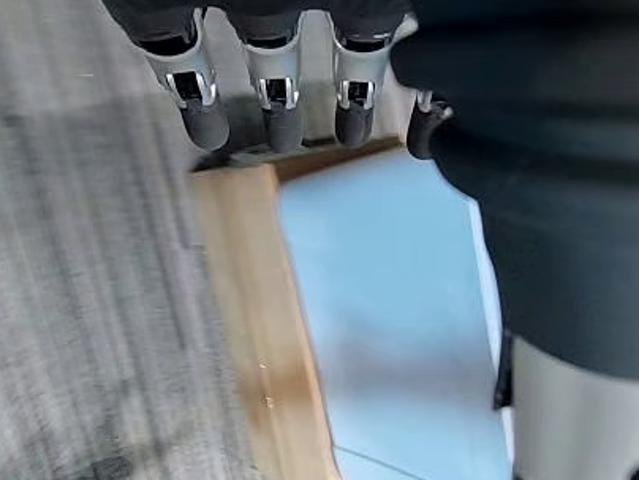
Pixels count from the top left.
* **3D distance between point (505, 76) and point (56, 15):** 25 inches.
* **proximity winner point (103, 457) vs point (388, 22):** Point (388, 22).
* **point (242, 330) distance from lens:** 26 inches.
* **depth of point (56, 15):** 21 inches.
